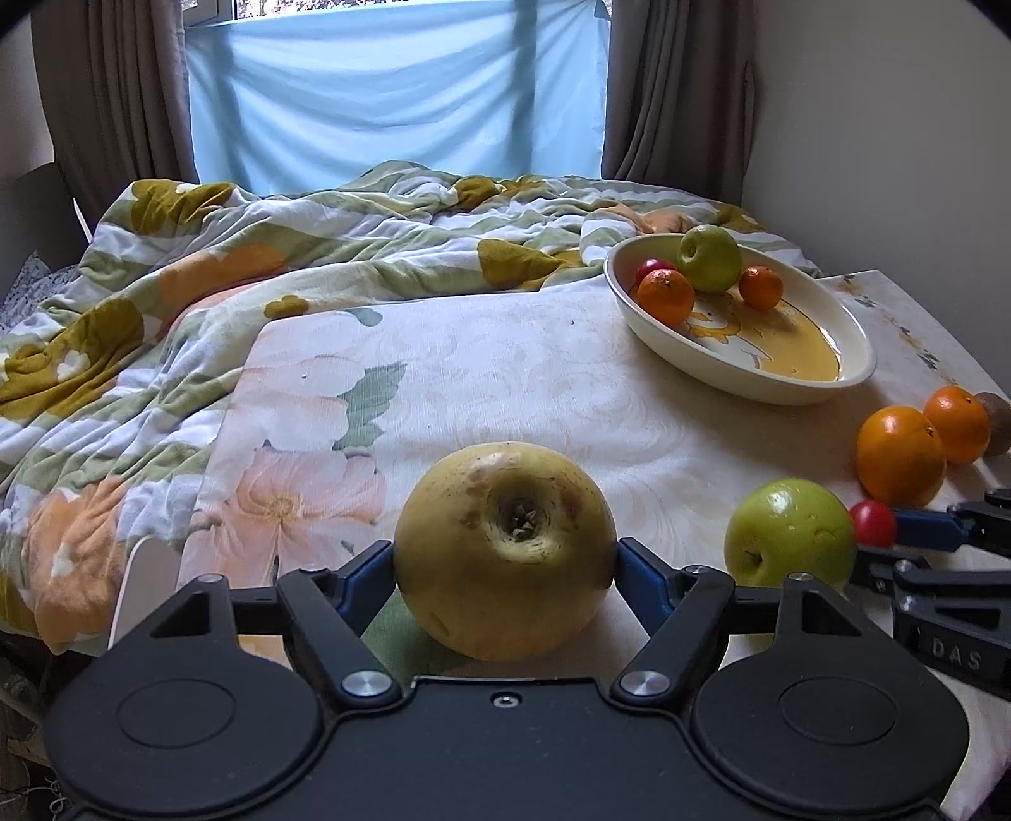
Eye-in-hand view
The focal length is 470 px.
Operator: Seen from the camera, does reaching the yellowish fruit near (500, 583) from its left put the hand between the green apple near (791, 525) and the yellowish fruit near (500, 583)?
1: no 2: yes
Robot: 1
Operator: Hauling the green apple over to the yellowish fruit near (500, 583), which side of the green apple is the leading side, left or right?
1: right 2: left
Robot: 2
Operator: In a per-half count of items, which half's total, left or right, does the small red fruit near (876, 525) not add to?
1: right 2: left
Robot: 2
